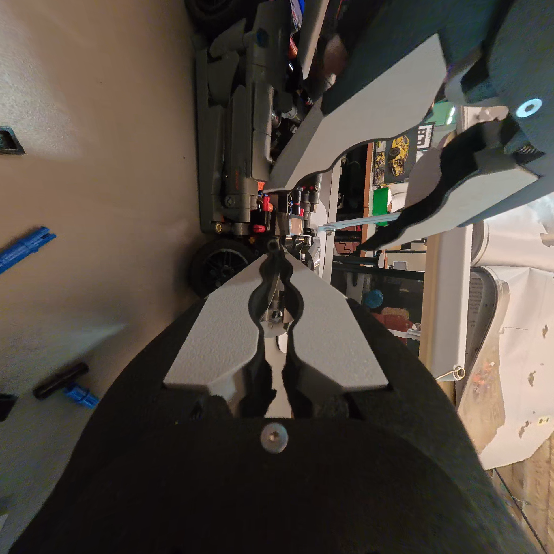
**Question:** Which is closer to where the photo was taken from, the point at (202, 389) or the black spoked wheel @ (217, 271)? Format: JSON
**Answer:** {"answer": "point at (202, 389)"}

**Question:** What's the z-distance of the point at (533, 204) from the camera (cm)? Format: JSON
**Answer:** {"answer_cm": 26.2}

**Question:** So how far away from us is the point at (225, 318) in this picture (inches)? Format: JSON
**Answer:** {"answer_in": 3.3}

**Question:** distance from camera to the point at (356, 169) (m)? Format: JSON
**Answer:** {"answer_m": 1.691}

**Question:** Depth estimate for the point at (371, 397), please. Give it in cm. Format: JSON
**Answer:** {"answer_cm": 6.1}

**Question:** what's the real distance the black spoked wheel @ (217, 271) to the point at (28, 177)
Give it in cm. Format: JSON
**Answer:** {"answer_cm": 8.4}

